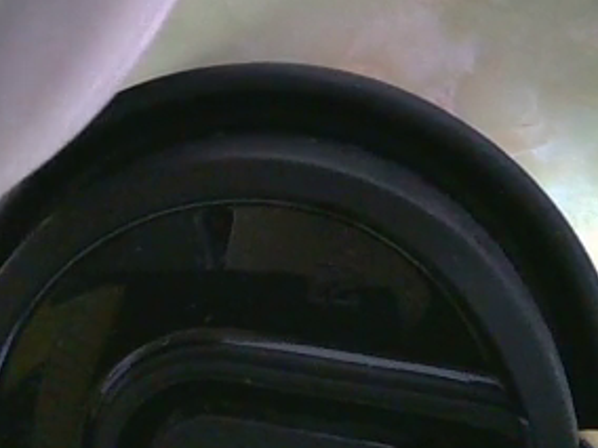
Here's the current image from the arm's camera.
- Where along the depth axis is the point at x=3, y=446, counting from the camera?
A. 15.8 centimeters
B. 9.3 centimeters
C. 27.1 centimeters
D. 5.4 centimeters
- B. 9.3 centimeters
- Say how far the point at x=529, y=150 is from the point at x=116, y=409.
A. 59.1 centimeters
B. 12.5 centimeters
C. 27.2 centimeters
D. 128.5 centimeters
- B. 12.5 centimeters
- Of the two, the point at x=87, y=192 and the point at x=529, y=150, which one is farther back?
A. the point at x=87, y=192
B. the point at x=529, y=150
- B. the point at x=529, y=150
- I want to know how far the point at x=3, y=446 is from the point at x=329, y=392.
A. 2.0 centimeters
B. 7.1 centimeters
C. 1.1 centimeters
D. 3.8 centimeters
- D. 3.8 centimeters
